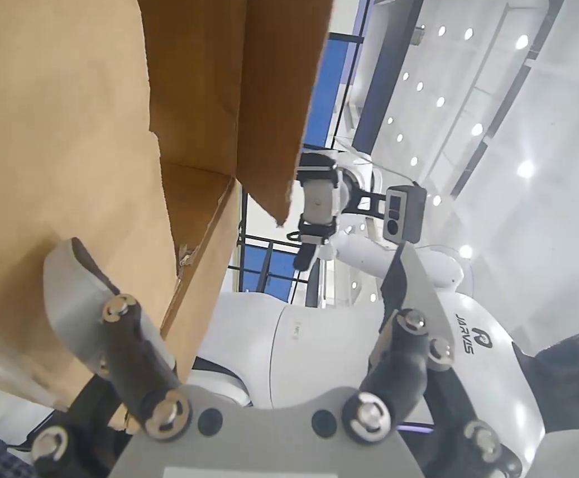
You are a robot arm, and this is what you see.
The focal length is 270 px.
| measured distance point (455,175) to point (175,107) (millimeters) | 6139 |
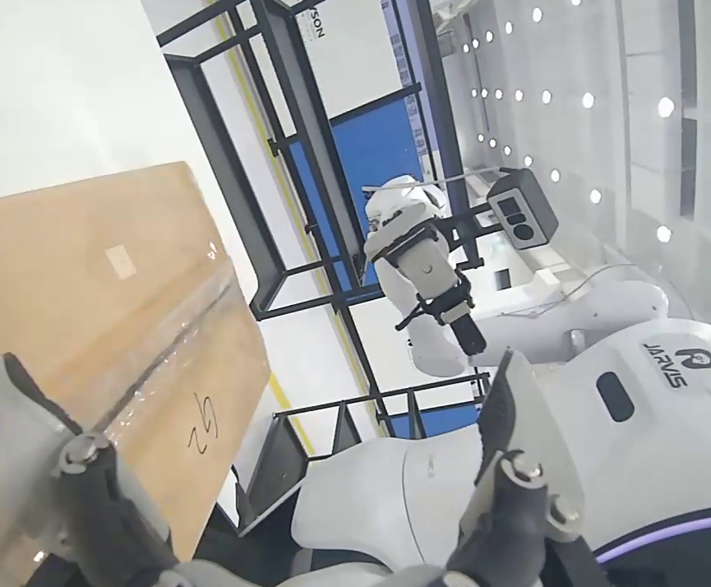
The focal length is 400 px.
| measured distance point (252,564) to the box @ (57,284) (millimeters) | 763 |
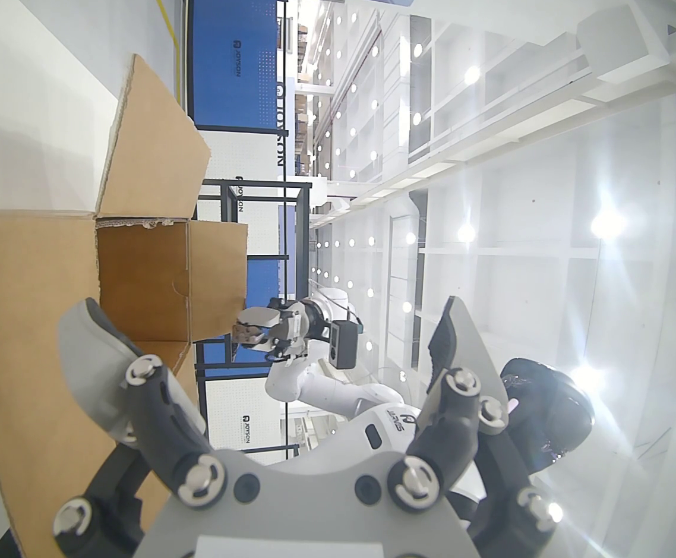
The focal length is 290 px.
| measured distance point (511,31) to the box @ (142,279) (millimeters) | 4675 |
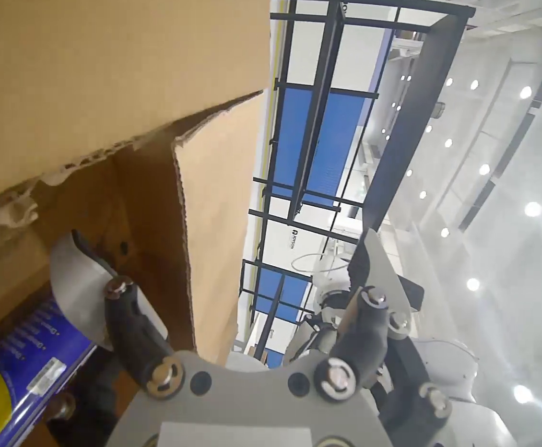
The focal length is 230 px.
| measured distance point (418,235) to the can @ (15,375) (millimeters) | 6380 |
